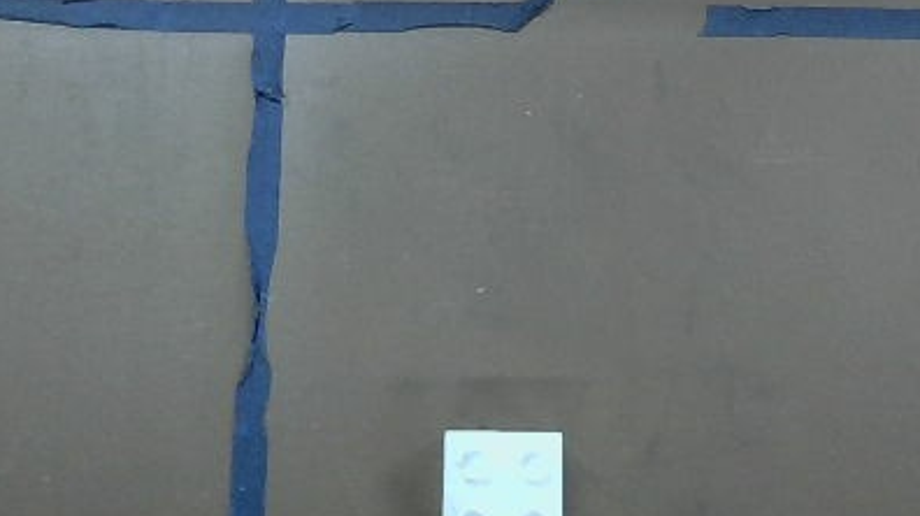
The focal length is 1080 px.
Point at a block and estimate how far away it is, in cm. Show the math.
Position in the image: (502, 477)
Opposite edges: (444, 492), (561, 492)
Apparent size = 561 - 444 = 117 px
Real size ≈ 3.1 cm
Depth = focal length × real size / apparent size = 1080 × 3.1 / 117 = 28.6 cm
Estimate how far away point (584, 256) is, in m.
0.319
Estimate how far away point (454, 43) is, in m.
0.331
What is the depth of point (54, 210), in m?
0.318
